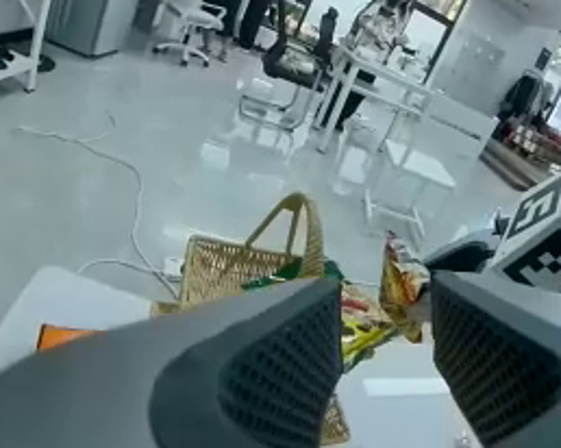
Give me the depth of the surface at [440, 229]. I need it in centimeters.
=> ~205.7 cm
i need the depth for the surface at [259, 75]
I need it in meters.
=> ~3.630 m
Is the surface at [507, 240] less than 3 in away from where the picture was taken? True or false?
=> false
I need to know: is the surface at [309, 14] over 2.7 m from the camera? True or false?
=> true
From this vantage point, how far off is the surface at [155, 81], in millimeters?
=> ~2421 mm
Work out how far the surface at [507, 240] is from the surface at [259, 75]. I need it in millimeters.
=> ~3851 mm
